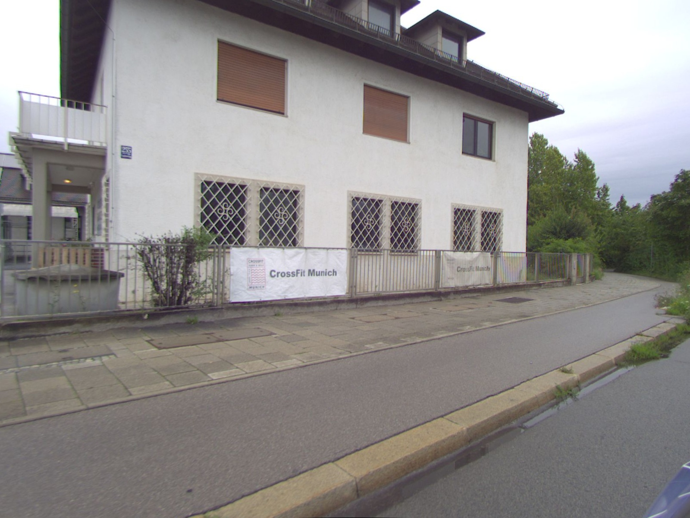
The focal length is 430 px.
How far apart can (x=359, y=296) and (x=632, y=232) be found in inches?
2099

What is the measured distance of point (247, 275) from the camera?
735 cm

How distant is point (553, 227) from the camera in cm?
2091

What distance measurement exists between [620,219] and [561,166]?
1635 centimetres

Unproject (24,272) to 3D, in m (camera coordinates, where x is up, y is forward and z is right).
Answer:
(-0.18, 6.04, -4.45)

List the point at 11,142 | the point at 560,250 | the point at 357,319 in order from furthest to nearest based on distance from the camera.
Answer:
the point at 560,250, the point at 11,142, the point at 357,319

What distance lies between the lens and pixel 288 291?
25.9 ft

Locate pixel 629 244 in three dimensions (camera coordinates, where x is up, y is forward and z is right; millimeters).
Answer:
(1830, 53599, 36067)

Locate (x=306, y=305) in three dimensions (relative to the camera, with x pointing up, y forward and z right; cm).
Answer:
(-84, 808, -72)

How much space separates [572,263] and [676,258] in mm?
18278

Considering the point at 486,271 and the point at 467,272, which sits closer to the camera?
the point at 467,272

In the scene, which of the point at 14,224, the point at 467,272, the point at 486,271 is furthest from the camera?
the point at 14,224

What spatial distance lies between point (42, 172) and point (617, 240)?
67884 millimetres

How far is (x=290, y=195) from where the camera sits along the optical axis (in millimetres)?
10974

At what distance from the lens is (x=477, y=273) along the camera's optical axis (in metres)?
11.9

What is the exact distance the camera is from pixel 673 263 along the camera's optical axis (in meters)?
30.2

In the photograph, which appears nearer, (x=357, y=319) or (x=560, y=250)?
(x=357, y=319)

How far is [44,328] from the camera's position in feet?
18.2

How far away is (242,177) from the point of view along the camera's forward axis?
10129mm

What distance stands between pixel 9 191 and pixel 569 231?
4037 cm

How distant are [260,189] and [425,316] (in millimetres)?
5010

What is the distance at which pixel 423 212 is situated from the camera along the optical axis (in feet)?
43.7

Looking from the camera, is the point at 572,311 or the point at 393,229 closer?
the point at 572,311
